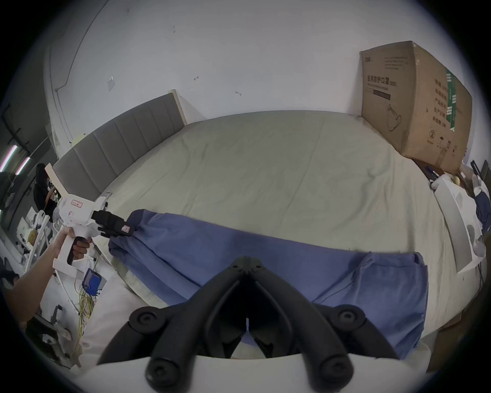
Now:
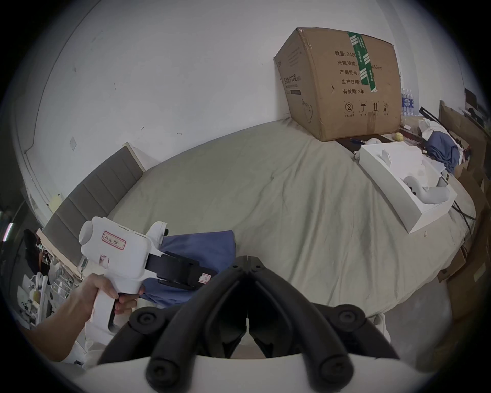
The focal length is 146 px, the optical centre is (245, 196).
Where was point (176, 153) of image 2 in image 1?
[228, 113]
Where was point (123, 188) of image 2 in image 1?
[159, 137]
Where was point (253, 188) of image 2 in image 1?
[352, 181]
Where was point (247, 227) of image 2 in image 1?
[358, 227]
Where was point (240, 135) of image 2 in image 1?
[310, 115]
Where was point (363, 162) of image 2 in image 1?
[439, 194]
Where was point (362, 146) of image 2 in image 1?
[441, 179]
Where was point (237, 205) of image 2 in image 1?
[339, 195]
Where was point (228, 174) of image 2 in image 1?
[314, 152]
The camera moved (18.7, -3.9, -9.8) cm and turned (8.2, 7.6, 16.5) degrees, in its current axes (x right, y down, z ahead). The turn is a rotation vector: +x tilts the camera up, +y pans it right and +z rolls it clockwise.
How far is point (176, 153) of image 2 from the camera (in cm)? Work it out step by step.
Match in image 1: (228, 113)
Lens distortion: too large to triangulate
Estimated depth ≈ 123.2 cm
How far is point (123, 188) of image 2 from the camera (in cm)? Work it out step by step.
Match in image 1: (159, 137)
Lens distortion: too large to triangulate
Estimated depth ≈ 100.8 cm
